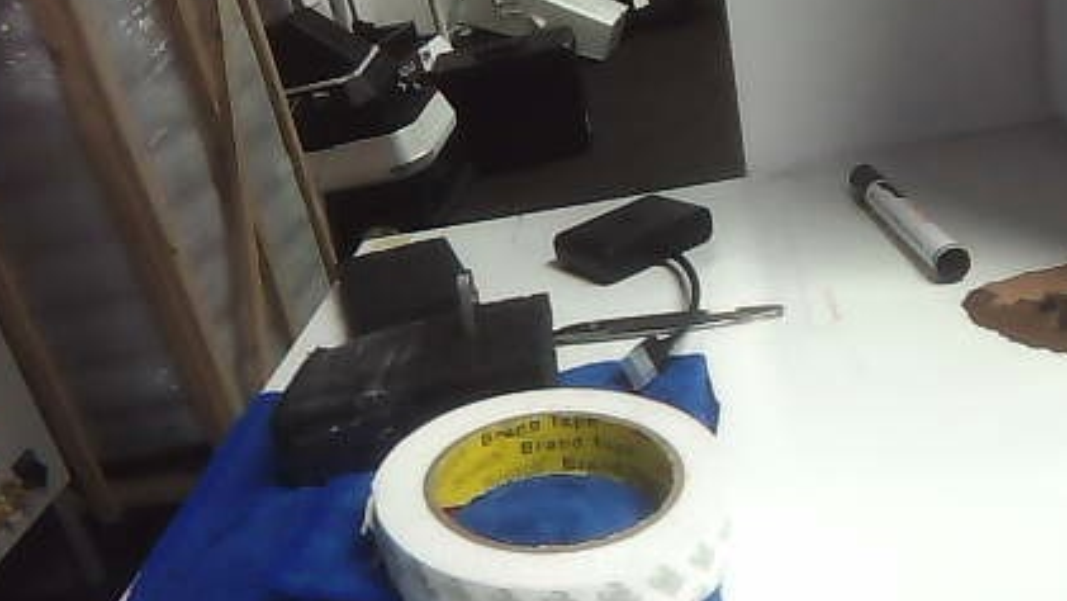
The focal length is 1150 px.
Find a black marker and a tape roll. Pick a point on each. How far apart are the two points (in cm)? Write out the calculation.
Black marker: pixel (946, 262), depth ~ 52.3 cm
Tape roll: pixel (609, 592), depth ~ 32.5 cm
Gap in the image plane ~ 20.5 cm
Depth gap = 52.3 - 32.5 = 19.8 cm
Distance = sqrt(gap in the image plane**2 + depth gap**2) = sqrt(20.5**2 + 19.8**2) = 28.5 cm
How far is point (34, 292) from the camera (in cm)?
221.1
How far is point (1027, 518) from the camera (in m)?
0.38
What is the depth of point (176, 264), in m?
2.13
